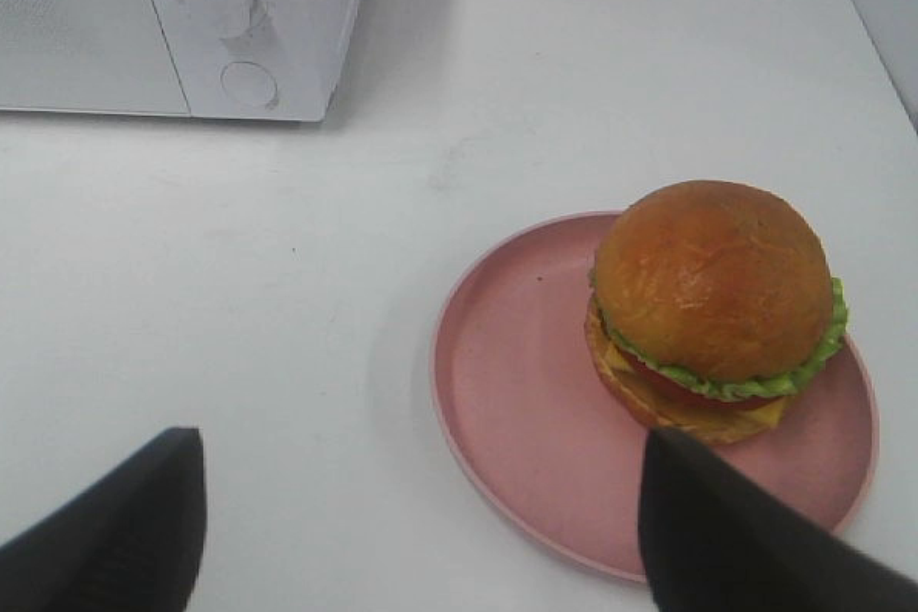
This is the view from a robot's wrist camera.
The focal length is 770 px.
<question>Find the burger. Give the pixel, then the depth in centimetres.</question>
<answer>(715, 307), 32.8 cm</answer>
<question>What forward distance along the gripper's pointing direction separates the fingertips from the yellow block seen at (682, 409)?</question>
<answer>not visible</answer>
